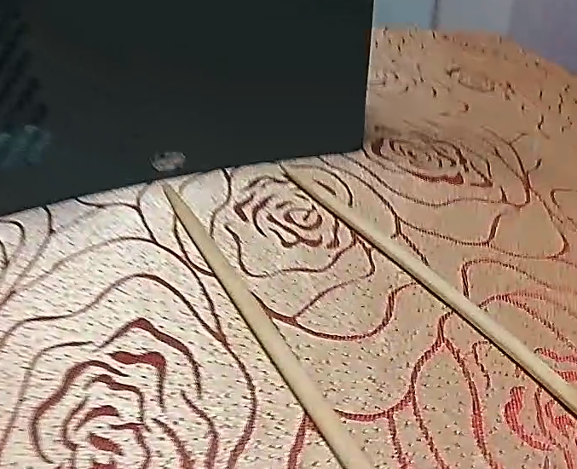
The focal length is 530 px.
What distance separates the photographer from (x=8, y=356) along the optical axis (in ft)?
0.534

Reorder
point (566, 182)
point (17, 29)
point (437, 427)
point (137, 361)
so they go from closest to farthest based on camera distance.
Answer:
point (437, 427), point (137, 361), point (17, 29), point (566, 182)

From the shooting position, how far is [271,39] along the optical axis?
0.234 meters

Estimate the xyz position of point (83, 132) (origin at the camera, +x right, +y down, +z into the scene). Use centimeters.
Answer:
(-9.5, -5.1, 23.3)

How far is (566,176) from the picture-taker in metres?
0.274

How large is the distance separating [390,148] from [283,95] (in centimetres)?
7.2

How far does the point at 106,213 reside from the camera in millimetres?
235

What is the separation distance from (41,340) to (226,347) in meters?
0.068

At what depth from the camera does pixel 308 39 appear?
0.239 m

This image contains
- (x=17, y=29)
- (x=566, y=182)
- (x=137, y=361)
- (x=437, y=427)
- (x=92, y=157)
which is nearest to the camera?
(x=437, y=427)

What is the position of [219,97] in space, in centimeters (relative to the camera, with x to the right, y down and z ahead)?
(-3.2, -6.6, 24.4)

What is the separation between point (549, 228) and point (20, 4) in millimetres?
256

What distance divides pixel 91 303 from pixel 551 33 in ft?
3.288

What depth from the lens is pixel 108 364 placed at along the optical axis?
0.525 feet

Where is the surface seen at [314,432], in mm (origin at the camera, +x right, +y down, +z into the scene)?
(7, 55, 139)

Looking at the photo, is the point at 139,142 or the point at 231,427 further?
the point at 139,142

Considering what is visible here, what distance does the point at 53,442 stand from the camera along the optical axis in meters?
0.134

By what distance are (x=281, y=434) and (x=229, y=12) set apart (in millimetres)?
178

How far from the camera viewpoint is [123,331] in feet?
0.565

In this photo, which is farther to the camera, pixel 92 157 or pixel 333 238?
pixel 92 157

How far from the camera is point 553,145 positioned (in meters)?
0.310

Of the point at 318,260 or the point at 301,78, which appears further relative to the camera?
the point at 301,78

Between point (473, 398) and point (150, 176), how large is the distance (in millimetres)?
184
